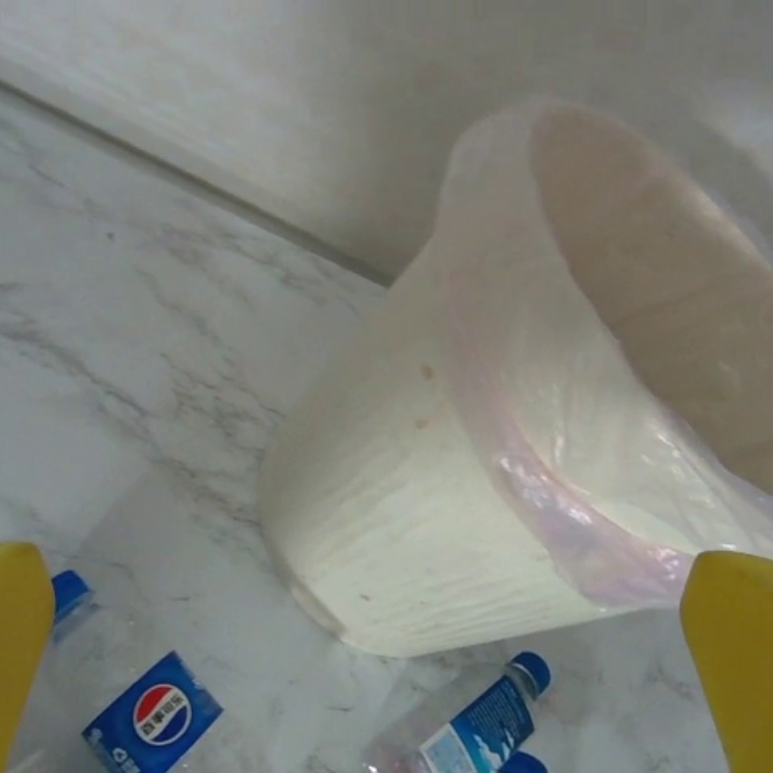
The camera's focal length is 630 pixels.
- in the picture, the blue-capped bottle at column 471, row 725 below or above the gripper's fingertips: below
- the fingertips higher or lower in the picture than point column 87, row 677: higher
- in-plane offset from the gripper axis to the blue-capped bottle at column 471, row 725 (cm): right: 6.6, down: 31.0
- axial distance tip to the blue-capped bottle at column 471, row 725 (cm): 17.1
